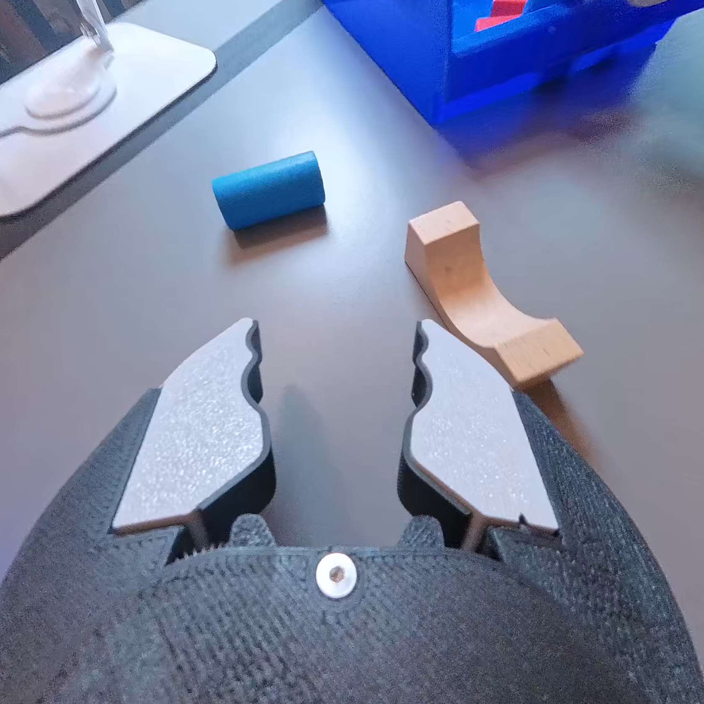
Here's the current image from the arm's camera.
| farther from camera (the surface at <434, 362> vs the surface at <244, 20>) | the surface at <244, 20> |
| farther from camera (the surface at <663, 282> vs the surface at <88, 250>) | the surface at <88, 250> |
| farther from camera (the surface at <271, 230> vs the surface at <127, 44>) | the surface at <127, 44> |
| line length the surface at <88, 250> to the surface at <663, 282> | 332 millimetres |
